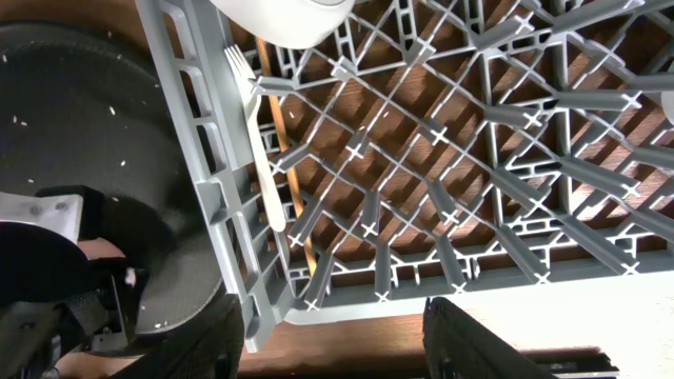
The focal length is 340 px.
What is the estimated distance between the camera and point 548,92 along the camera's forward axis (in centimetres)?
26.4

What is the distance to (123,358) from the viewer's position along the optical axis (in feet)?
1.39

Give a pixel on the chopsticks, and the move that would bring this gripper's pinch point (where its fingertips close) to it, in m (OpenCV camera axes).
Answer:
[290,179], offset (-0.038, -0.043, 0.208)

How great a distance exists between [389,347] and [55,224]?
321 millimetres

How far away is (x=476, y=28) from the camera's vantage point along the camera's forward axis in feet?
0.85

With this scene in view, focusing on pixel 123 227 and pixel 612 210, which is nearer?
pixel 612 210

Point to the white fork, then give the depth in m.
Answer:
(255, 148), 0.295 m

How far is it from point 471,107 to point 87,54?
0.35m

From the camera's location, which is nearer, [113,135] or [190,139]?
[190,139]

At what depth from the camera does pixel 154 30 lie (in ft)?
0.69

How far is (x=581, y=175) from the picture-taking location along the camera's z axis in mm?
242

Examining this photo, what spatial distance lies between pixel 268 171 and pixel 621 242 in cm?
30.6

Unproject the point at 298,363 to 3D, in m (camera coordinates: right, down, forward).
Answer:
(-0.040, 0.198, 0.384)

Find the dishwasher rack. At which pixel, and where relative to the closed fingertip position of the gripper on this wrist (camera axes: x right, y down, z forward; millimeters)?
(442, 200), offset (82, -26, 161)

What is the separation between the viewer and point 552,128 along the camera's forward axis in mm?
272

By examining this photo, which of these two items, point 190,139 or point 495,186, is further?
point 495,186

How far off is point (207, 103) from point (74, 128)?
7.41 inches

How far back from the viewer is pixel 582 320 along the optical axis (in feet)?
1.05

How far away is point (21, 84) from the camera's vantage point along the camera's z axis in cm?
33.2

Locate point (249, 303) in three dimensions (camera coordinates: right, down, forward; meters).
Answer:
(-0.066, 0.090, 0.266)
